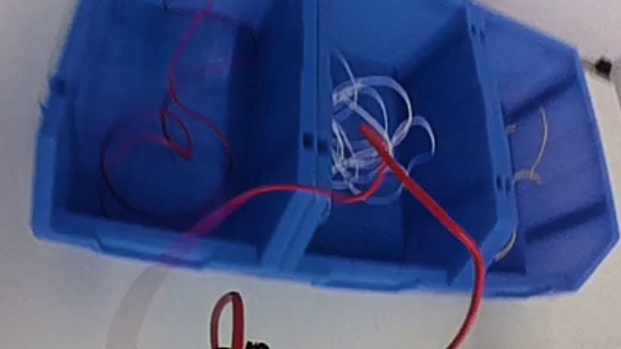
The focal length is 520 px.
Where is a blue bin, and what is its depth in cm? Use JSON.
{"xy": [248, 67], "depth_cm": 44.1}
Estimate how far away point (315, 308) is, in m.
0.368
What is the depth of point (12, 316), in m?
0.300
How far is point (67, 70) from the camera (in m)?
0.273
